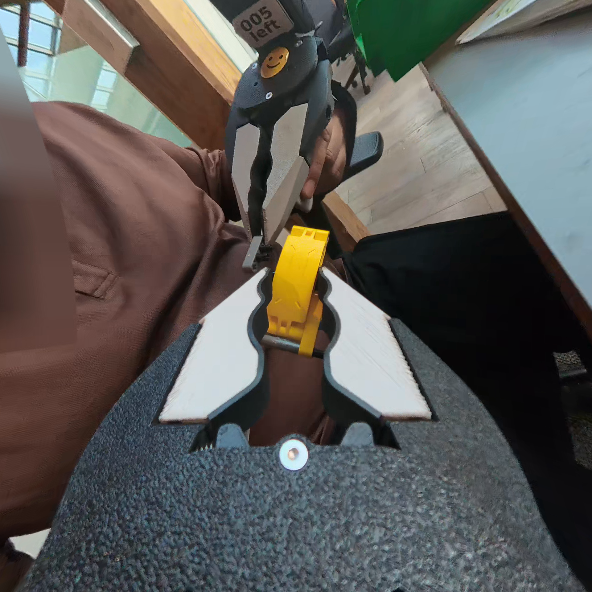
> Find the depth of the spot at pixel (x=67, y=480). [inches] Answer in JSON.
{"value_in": 7.6}
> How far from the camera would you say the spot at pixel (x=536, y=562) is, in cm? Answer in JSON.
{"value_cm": 4.1}
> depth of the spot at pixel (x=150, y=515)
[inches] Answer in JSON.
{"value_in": 1.7}
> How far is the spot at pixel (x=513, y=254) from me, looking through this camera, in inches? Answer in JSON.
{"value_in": 10.3}
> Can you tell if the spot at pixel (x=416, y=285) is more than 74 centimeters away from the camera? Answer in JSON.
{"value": false}
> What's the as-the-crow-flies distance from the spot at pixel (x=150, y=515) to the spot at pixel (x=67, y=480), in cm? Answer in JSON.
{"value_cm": 23.8}
